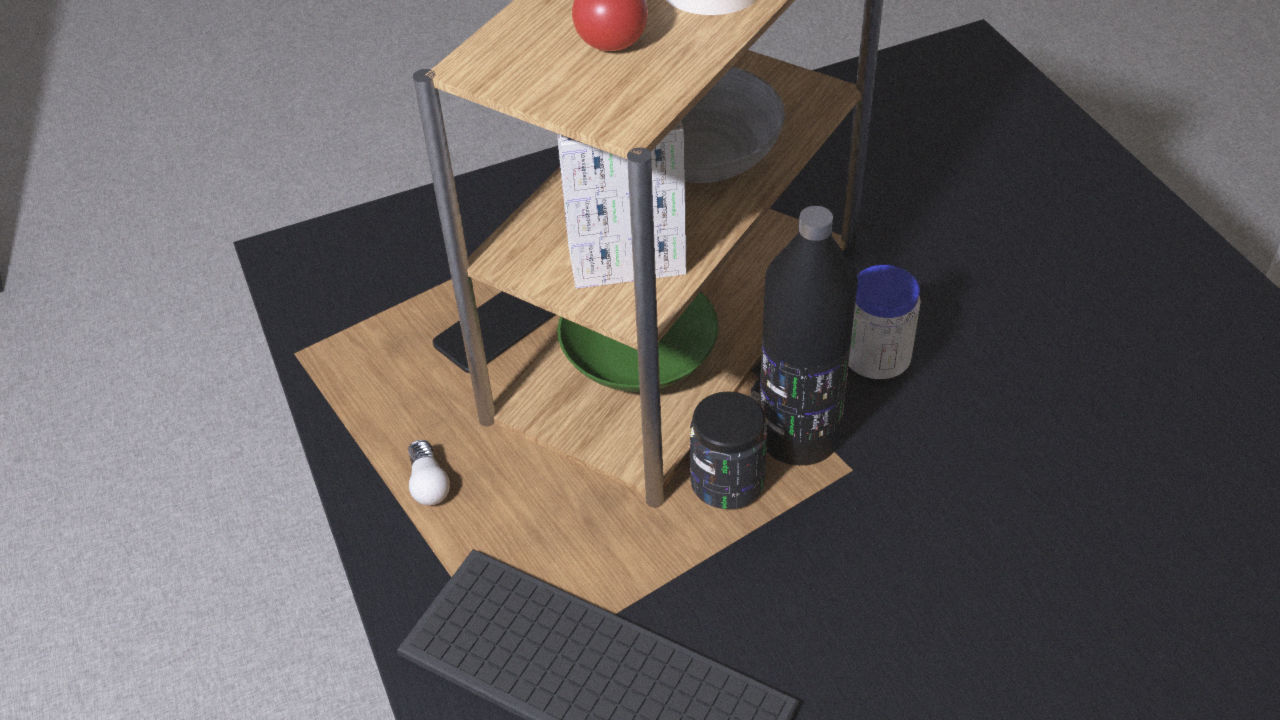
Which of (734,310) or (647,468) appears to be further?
(734,310)

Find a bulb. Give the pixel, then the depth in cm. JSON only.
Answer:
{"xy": [426, 475], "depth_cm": 139.0}

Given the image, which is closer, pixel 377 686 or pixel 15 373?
pixel 377 686

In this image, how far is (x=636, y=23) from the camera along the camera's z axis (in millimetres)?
1137

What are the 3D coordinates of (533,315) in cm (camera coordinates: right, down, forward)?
(-12.5, -5.2, 158.7)

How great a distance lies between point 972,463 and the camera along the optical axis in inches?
56.20

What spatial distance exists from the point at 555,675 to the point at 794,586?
0.827ft

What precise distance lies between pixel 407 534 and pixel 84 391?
4.611ft

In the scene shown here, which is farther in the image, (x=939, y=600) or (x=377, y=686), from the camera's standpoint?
(x=377, y=686)

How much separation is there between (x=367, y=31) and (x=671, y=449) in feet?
7.179

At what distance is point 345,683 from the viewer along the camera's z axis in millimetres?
2105

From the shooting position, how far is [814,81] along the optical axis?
150.1cm

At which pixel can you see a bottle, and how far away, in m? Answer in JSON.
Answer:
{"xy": [807, 342], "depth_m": 1.293}

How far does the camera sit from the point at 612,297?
128.3 centimetres

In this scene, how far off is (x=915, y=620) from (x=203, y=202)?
208.0cm

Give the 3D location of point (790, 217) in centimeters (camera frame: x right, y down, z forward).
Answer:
(18.7, -17.7, 168.5)

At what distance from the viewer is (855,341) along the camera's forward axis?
1482 mm

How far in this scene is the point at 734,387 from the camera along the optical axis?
59.01 inches

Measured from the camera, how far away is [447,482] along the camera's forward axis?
1.401m
